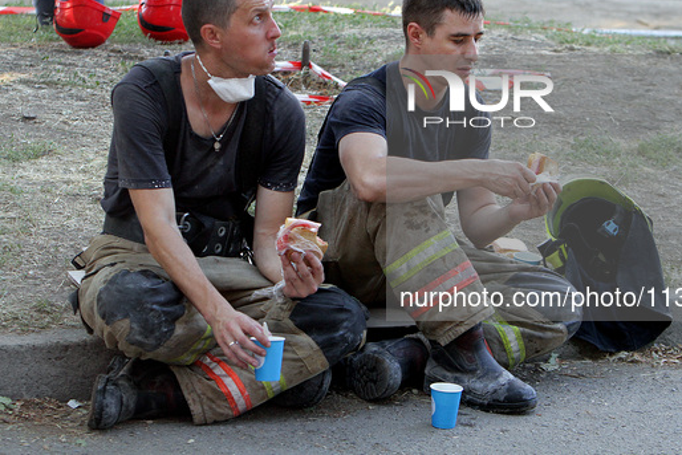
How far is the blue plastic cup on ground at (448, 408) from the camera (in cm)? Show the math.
Edges: (445, 382), (445, 429)
Physical size ≈ 13.8 cm
Size in the image = 429 - 382 = 47 px
Focal length ≈ 1860 px
Depth = focal length * physical size / size in the image = 1860 * 13.8 / 47 = 546.1 cm
